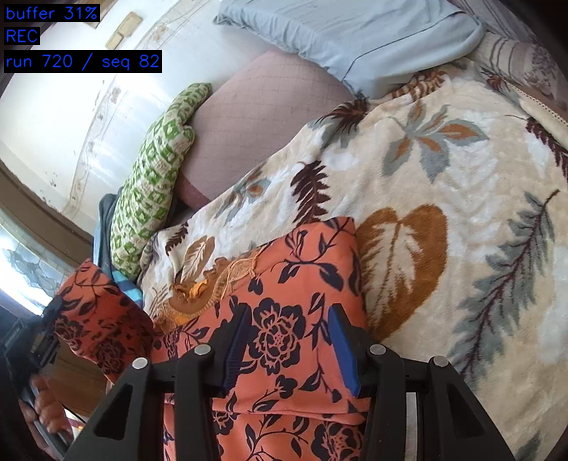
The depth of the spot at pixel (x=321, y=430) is 12.8 cm.
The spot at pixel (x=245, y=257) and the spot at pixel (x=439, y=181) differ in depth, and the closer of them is the spot at pixel (x=439, y=181).
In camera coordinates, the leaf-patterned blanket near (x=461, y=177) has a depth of 16.2 cm.
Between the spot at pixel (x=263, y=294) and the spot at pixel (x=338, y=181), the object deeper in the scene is the spot at pixel (x=338, y=181).
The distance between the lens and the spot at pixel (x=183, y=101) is 42.0 cm.
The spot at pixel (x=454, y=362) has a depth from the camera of 10.4 cm.
